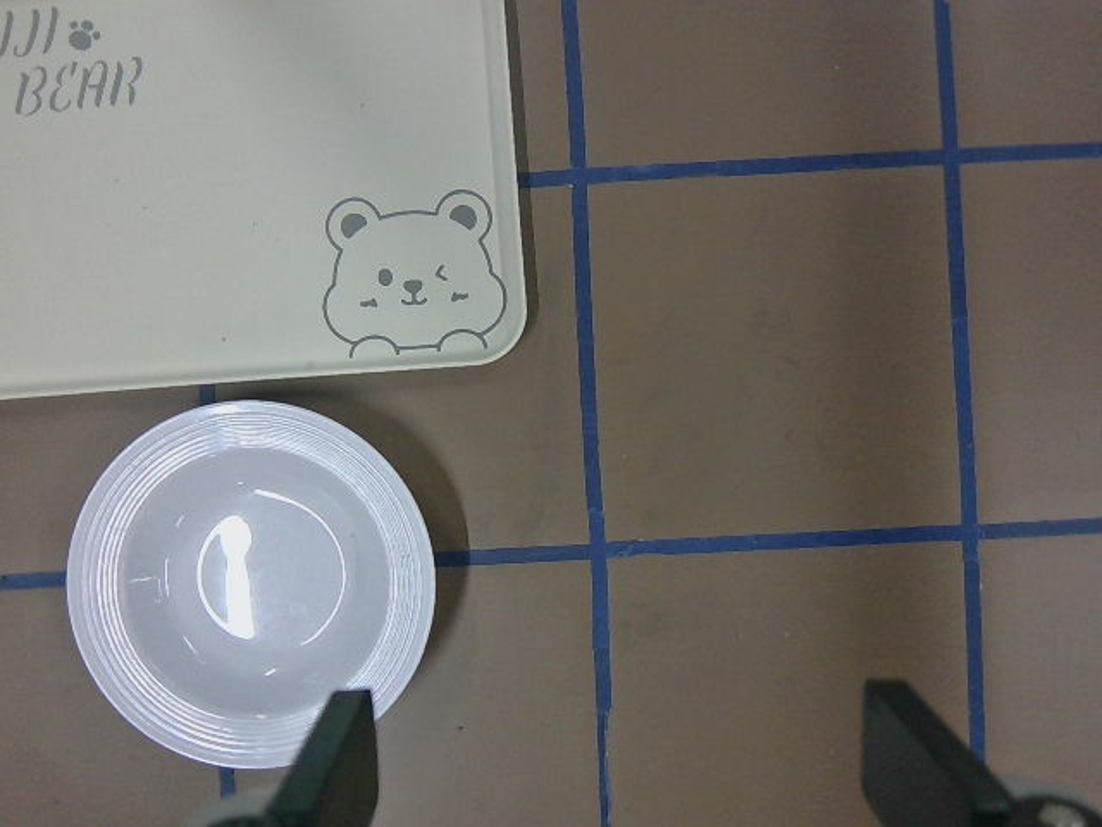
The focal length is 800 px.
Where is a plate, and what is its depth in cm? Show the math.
Location: (253, 578)
Edge pixels: (86, 665), (412, 496)
Apparent size = √((412 - 86)² + (665 - 496)²) = 367 px
Actual size ≈ 22.2 cm
Depth = focal length × actual size / apparent size = 800 × 22.2 / 367 = 48.4 cm
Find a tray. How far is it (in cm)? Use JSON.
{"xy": [259, 188], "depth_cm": 50.2}
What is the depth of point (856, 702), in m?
0.511
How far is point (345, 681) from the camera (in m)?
0.492
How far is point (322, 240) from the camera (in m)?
0.503
